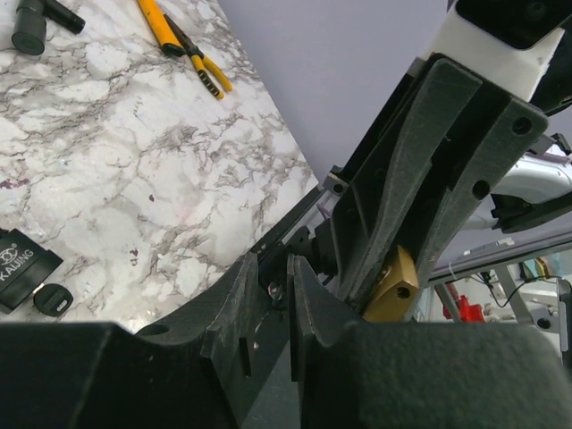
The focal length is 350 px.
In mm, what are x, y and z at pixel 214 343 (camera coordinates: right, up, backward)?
(-15, -26, -72)

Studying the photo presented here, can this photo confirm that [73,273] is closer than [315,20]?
Yes

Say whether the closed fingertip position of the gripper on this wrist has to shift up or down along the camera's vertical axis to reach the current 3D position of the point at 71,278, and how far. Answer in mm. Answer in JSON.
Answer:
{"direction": "down", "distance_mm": 39}

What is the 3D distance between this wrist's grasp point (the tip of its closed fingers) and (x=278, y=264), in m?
0.447

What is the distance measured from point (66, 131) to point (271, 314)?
0.363 metres

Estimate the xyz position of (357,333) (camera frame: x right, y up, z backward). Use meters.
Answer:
(0.007, -0.012, -0.036)

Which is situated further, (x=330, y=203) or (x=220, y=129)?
(x=330, y=203)

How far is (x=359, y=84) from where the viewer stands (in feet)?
2.447

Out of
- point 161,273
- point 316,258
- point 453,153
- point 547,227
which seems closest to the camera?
point 453,153

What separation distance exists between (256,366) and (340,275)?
364 mm

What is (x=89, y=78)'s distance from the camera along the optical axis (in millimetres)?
434

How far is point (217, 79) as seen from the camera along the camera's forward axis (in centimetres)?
65.0

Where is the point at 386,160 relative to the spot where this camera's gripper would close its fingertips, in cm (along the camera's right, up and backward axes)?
(5.8, 5.0, -3.6)

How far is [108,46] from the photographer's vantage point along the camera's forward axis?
476mm

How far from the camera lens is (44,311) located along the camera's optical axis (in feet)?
0.967

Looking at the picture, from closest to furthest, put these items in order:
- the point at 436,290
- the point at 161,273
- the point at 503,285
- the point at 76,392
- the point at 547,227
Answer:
the point at 76,392, the point at 161,273, the point at 547,227, the point at 503,285, the point at 436,290

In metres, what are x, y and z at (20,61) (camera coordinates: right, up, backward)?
(-0.289, 0.169, -0.372)

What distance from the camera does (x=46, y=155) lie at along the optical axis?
1.177 feet

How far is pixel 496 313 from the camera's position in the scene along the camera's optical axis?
1368 mm

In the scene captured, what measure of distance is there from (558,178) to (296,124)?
558mm

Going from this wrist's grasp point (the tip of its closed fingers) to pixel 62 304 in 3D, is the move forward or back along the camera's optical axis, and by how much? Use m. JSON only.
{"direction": "forward", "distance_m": 0.158}

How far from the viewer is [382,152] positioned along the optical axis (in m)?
0.185

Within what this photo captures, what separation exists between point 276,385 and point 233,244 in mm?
214

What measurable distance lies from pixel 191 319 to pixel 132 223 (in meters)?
0.369

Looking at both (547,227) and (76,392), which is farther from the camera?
(547,227)

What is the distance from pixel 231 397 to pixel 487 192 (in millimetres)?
139

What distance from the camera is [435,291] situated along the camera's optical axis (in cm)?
137.9
